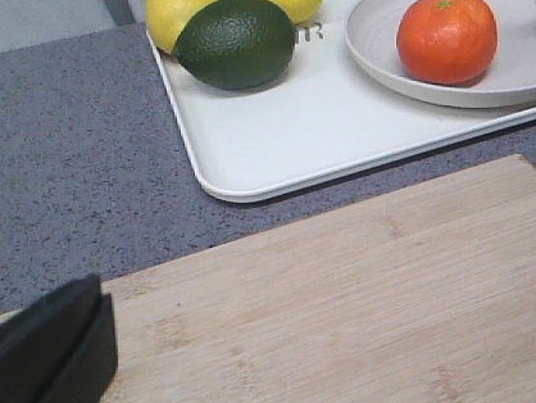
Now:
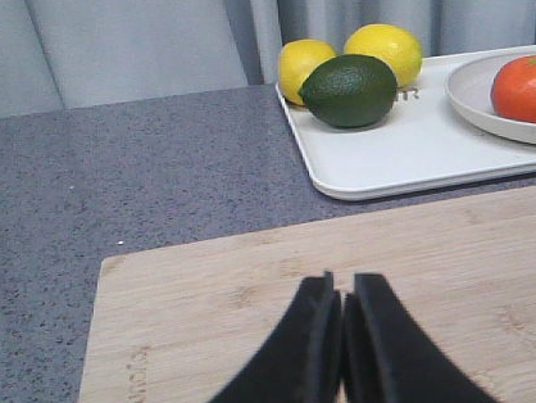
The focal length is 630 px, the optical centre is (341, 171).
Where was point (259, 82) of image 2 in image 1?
[128, 21]
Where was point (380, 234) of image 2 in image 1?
[283, 264]
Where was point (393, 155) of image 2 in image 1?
[296, 128]
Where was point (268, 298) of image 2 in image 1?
[143, 389]
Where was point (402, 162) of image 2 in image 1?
[307, 137]
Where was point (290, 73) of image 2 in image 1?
[161, 20]
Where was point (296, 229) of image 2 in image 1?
[178, 265]
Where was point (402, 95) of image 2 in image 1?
[303, 34]
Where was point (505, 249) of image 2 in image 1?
[435, 274]
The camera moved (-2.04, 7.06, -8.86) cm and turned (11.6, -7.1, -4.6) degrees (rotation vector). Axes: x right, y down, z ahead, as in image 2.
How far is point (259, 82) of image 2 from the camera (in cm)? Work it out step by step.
Match in image 1: (128, 21)
Lens distortion: small
Corrected for the turn = (128, 21) rotated by (-11.6, 7.1, 4.6) degrees = (224, 141)
Parallax in y = 141 - 82 = 59 px
Pixels from centre = 141 - 171 = -30 px
Depth = (focal length * move down - pixels from centre * move ahead) / parallax = (630 * 7.06 - (-30) * (-8.86)) / 59 = (4447.8 - 265.8) / 59 = 4182 / 59 = 70.9 cm
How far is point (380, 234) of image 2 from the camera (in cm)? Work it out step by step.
Match in image 1: (283, 264)
Lens distortion: small
Corrected for the turn = (283, 264) rotated by (-11.6, 7.1, 4.6) degrees = (348, 397)
Parallax in y = 397 - 234 = 163 px
Pixels from centre = 397 - 171 = 226 px
Depth = (focal length * move down - pixels from centre * move ahead) / parallax = (630 * 7.06 - 226 * (-8.86)) / 163 = (4447.8 - (-2002.36)) / 163 = 6450.16 / 163 = 39.6 cm
